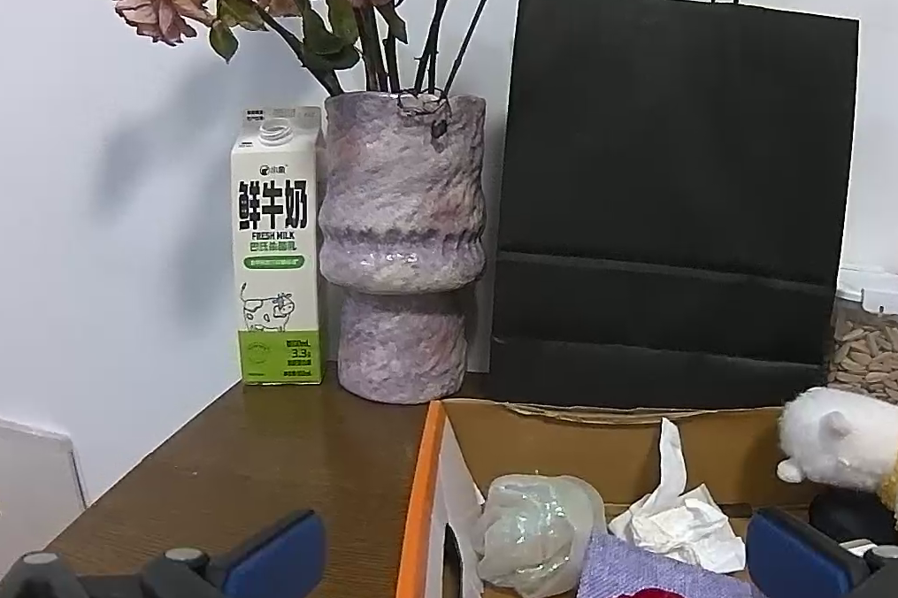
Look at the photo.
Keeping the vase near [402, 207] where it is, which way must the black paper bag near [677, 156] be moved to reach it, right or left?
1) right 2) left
2
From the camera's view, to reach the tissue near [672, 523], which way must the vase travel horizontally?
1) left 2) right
2
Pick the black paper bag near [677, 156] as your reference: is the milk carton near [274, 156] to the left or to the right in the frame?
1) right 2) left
2
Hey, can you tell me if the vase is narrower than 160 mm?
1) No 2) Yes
2
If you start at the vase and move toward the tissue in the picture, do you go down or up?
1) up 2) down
2
